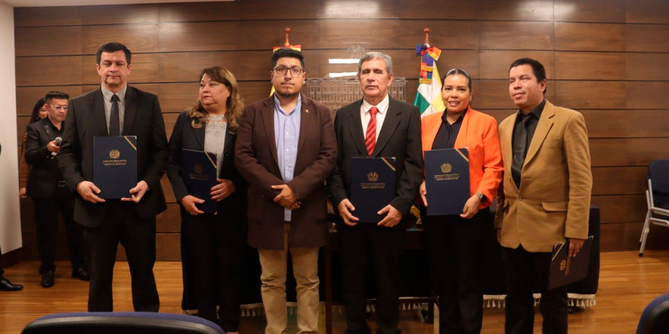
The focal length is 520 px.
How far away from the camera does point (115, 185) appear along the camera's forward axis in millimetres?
2582

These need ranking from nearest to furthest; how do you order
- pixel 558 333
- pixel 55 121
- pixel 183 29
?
pixel 558 333 → pixel 55 121 → pixel 183 29

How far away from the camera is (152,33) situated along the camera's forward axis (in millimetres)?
5301

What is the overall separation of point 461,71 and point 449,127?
0.29 m

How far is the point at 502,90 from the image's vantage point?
5441 mm

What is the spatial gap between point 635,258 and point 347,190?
4.01m

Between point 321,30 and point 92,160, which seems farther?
point 321,30

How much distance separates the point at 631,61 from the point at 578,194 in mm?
4071

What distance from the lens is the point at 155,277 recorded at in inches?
183

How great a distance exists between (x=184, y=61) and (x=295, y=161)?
10.4 ft

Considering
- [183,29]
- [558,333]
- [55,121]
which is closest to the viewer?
[558,333]

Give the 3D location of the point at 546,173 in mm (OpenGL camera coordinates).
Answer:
(962, -30, -2354)

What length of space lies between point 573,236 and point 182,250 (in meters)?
2.06

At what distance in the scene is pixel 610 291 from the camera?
157 inches

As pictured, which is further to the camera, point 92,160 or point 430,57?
point 430,57

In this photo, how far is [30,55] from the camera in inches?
209

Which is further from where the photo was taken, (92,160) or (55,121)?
(55,121)

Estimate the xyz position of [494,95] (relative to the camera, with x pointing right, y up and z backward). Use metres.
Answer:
(1.68, 0.75, -5.44)

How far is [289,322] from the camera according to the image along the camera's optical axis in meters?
3.31

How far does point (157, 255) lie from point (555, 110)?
4.18 metres

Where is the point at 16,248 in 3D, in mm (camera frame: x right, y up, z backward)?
(-3169, -816, -5172)

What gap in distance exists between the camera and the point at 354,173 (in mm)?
2541

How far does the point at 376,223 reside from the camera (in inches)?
102
